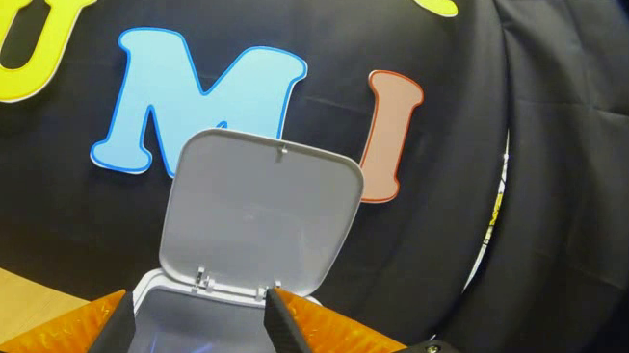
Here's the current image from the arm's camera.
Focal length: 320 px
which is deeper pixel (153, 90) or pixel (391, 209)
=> pixel (391, 209)
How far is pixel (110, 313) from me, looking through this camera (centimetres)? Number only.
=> 9.9
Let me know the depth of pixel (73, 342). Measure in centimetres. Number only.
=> 6.8
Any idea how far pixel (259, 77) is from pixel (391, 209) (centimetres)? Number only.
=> 40.6
